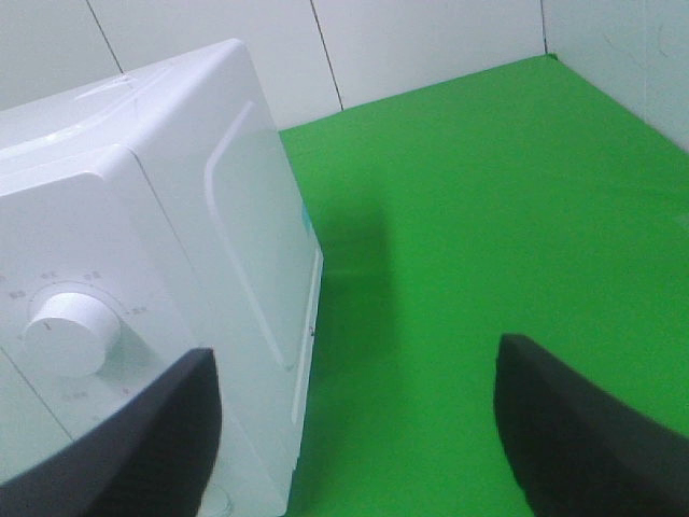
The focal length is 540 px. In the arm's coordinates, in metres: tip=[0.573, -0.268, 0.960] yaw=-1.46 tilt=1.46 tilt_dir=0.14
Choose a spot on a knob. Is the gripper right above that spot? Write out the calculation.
Knob: at (70, 336)
Where the gripper would land: below the picture
Error right in the picture ~ -0.132 m
Error up in the picture ~ 0.106 m
Picture right, in the arm's axes = (cos(yaw), sin(yaw)) = (cos(-1.46), sin(-1.46)) = (0.111, -0.994)
Picture up, in the arm's axes = (-sin(yaw), cos(yaw)) = (0.994, 0.111)
Move = error right * picture right + error up * picture up = -0.132 * (0.111, -0.994) + 0.106 * (0.994, 0.111) = (0.091, 0.143) m
New position = tip + move = (0.573, -0.268) + (0.091, 0.143) = (0.664, -0.125) m
Length of the move = sqrt(0.091**2 + 0.143**2) = 0.169 m
Lined up (within 0.02 m)? 0.169 >= 0.02, so no
